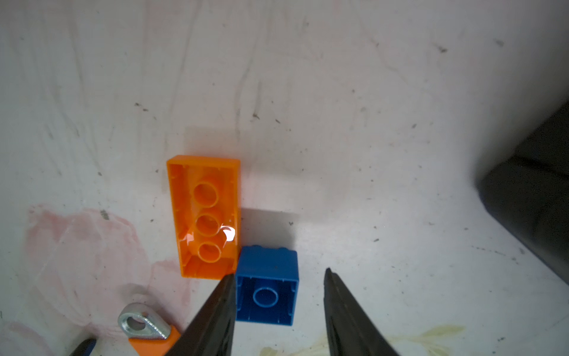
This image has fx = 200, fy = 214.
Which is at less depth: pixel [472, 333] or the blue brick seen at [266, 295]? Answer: the blue brick seen at [266, 295]
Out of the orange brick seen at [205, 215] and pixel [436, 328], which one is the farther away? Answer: pixel [436, 328]
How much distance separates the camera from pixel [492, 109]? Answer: 90 millimetres
